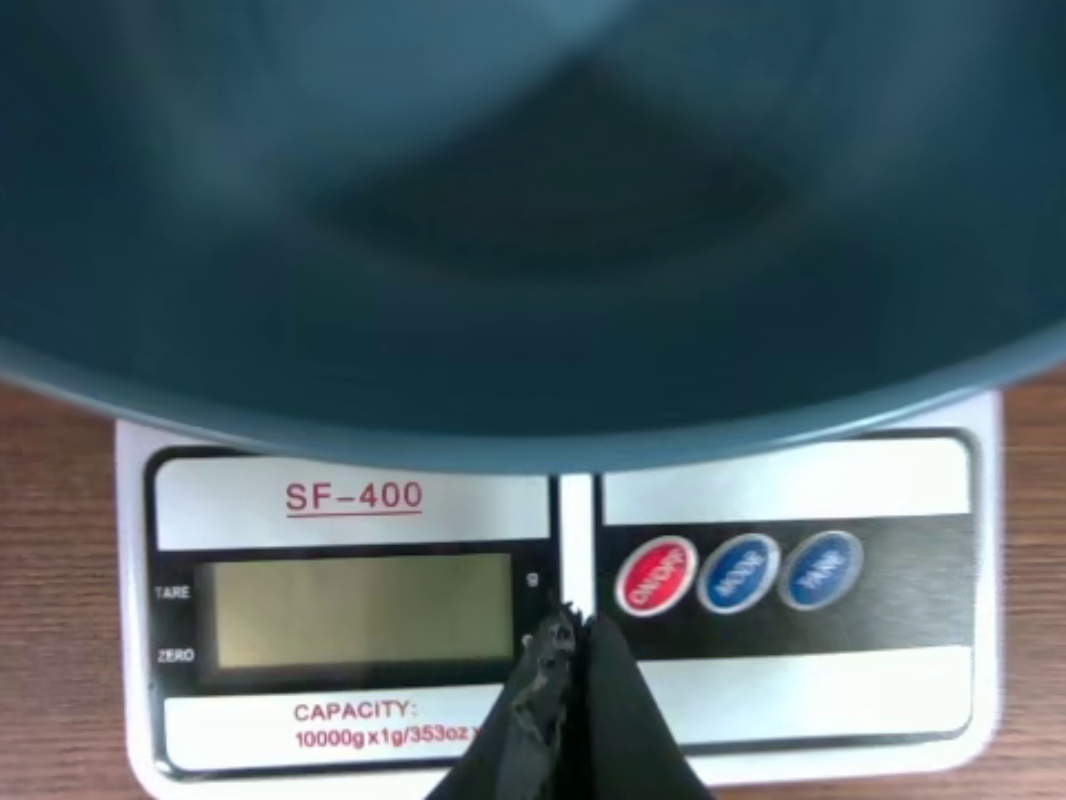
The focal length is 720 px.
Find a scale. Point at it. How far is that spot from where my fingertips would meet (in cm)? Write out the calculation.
Where the fingertips would meet: pixel (585, 656), depth ≈ 9.5 cm
Scale: pixel (340, 587), depth ≈ 12.1 cm
Forward = object depth − fingertip depth = 12.1 − 9.5 = 2.6 cm
Right of the fingertips ≈ -4.1 cm
Down from the fingertips ≈ -0.2 cm
Total distance = √(forward² + right² + down²) = √(2.6² + (-4.1)² + (-0.2)²) = 4.9 cm
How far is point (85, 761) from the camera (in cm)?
13.3
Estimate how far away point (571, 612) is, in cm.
12.3
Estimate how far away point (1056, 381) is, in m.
0.153
